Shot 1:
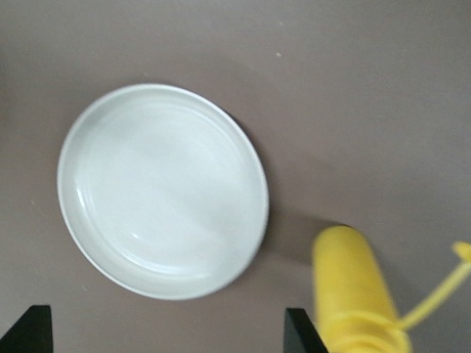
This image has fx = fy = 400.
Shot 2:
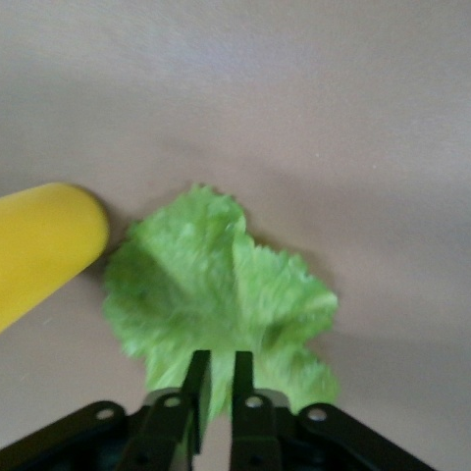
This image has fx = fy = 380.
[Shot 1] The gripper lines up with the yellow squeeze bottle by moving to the right.
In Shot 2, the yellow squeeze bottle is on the left.
